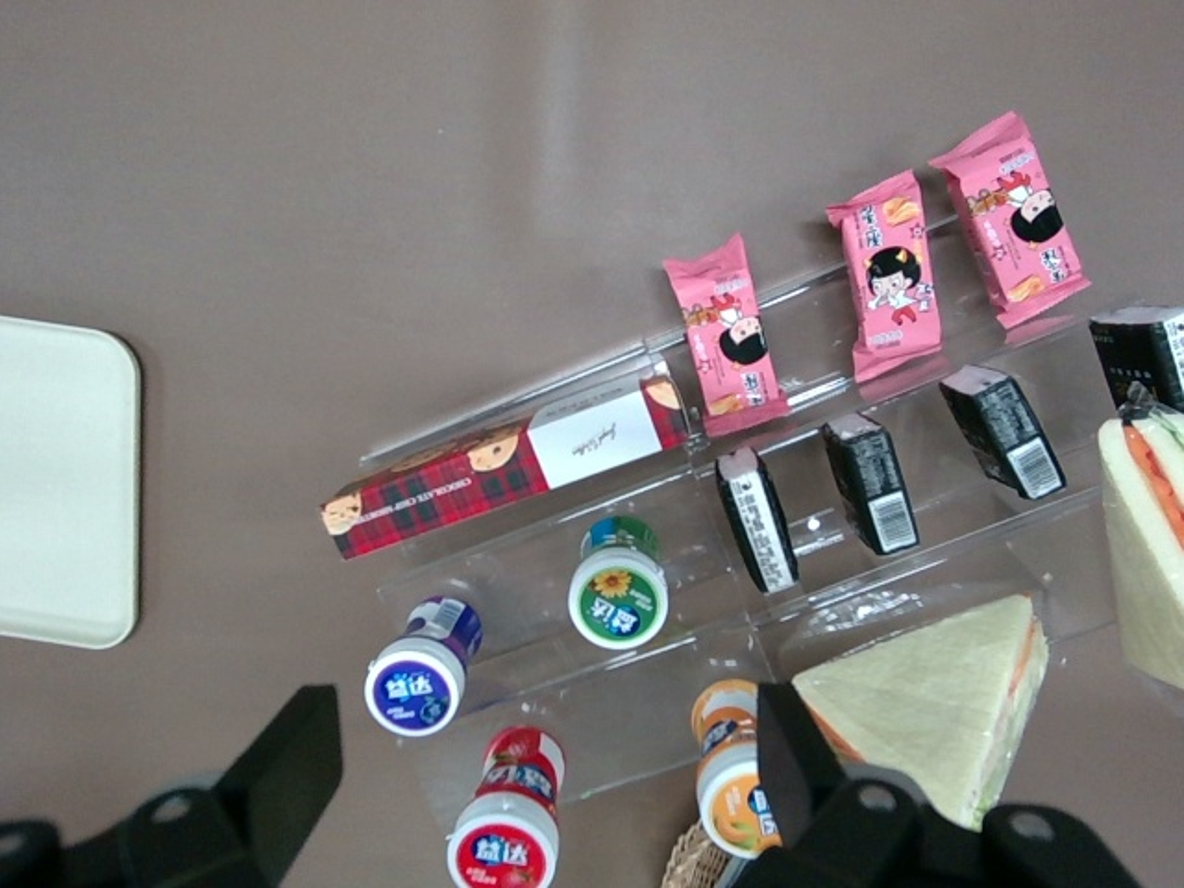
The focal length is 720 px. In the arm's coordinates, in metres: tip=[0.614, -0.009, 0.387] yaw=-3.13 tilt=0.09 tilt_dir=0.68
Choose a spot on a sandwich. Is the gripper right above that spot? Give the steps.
Sandwich: at (1140, 448)
Where the gripper would land: (617, 447)
Error right in the picture ≈ 0.267 m
Error up in the picture ≈ 0.008 m
Picture right, in the arm's axes = (cos(yaw), sin(yaw)) = (cos(-3.13), sin(-3.13)) = (-1.000, -0.012)
Picture up, in the arm's axes = (-sin(yaw), cos(yaw)) = (0.012, -1.000)
Move = error right × picture right + error up × picture up = 0.267 × (-1.000, -0.012) + 0.008 × (0.012, -1.000) = (-0.267, -0.011) m
Goal = tip + move = (0.614, -0.009) + (-0.267, -0.011) = (0.347, -0.020) m
Distance to move = √((-0.267)² + (-0.011)²) = 0.267 m
Lined up (within 0.02 m)? 0.267 ≥ 0.02, so no
